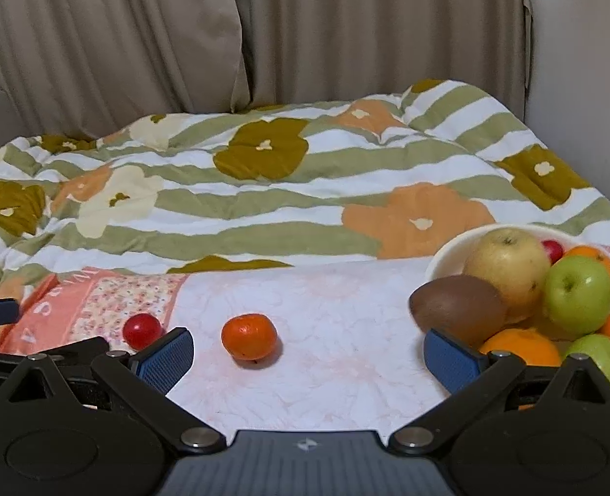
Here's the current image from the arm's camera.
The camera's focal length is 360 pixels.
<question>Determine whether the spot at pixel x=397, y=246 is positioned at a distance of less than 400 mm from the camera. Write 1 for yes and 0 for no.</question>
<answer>0</answer>
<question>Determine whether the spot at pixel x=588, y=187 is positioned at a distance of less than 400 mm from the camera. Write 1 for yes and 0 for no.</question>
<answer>0</answer>
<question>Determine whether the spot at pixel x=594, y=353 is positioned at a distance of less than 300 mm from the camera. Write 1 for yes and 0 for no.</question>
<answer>1</answer>
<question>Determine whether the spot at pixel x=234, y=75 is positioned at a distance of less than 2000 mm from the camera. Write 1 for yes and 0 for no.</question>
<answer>1</answer>
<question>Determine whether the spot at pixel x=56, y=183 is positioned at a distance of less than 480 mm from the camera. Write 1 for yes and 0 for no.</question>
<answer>0</answer>
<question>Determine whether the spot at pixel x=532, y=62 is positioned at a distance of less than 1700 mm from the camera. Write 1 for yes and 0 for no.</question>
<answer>1</answer>
